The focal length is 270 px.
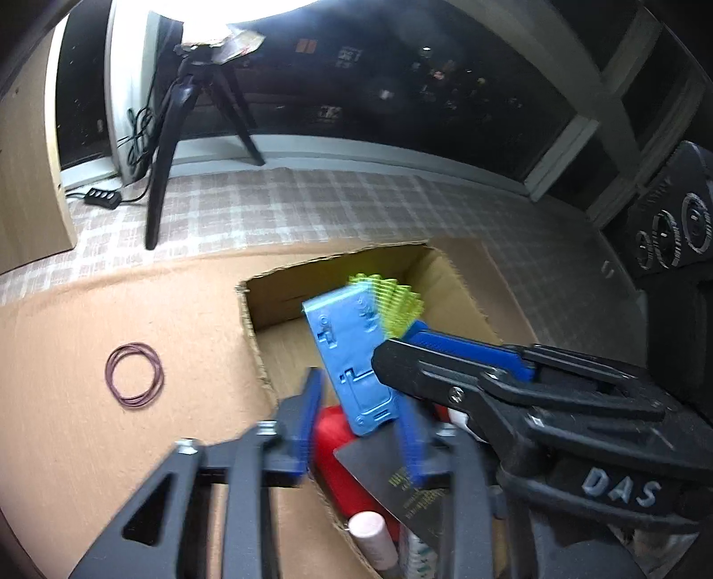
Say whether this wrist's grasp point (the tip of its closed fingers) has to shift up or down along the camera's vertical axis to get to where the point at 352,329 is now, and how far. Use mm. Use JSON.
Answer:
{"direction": "up", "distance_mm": 22}

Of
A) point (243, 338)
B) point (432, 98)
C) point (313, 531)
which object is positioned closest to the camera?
point (313, 531)

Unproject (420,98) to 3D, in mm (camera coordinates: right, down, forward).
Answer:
(101, -338, 349)

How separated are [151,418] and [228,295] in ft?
0.395

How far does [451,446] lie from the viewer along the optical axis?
0.226 feet

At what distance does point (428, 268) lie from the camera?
240mm

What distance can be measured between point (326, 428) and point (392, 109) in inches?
17.50

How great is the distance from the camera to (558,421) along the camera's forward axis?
1.63 inches

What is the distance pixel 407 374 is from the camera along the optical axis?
9.3 centimetres

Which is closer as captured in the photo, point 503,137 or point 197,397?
point 197,397

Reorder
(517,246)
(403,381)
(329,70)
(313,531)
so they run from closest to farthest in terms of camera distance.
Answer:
(403,381), (313,531), (329,70), (517,246)

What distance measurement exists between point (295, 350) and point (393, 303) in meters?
0.082

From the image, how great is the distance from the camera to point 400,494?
12.3cm

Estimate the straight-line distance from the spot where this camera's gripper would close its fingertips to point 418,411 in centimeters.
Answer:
4.8

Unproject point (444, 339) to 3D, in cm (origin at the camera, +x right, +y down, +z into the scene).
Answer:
(4.2, 1.7, 12.9)

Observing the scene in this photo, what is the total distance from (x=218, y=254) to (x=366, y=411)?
0.192 m

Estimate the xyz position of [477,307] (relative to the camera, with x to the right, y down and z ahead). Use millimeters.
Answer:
(98, 2, 212)

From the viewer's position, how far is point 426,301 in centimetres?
25.1

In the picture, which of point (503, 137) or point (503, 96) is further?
point (503, 137)

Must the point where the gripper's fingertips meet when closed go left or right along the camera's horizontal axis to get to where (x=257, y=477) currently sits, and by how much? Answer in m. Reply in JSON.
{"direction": "left", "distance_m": 0.024}

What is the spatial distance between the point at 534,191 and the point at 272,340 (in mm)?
779

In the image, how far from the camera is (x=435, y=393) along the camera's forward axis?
0.083 meters

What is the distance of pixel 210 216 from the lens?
253 millimetres

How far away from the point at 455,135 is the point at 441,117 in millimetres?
58

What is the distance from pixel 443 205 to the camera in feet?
1.338

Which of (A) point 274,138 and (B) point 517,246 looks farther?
(B) point 517,246

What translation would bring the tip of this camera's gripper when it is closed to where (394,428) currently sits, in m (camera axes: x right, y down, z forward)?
(0.021, 0.036, 0.014)
